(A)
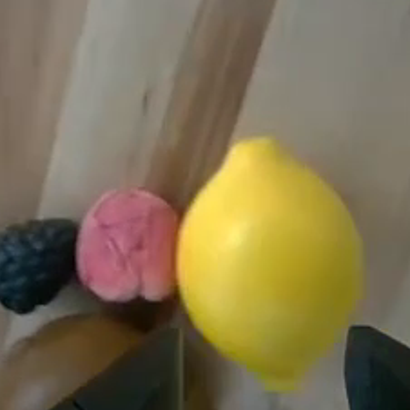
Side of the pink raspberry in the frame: left.
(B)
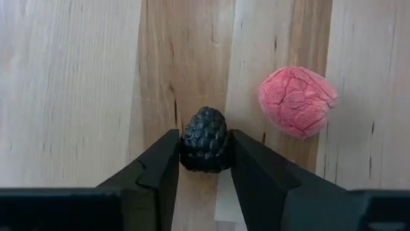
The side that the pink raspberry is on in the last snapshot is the right.
